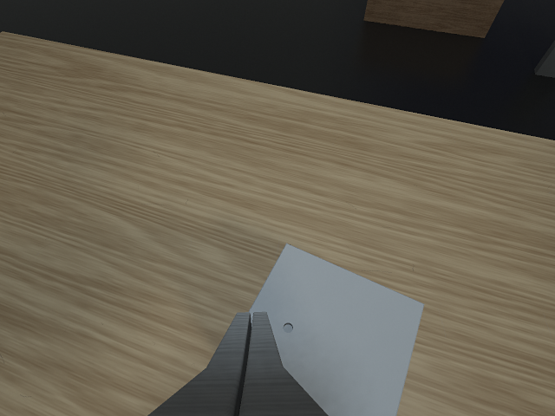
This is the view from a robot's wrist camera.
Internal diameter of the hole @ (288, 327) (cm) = 0.5
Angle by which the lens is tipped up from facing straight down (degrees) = 34
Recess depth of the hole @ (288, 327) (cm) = 0.3
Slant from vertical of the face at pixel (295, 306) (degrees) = 90
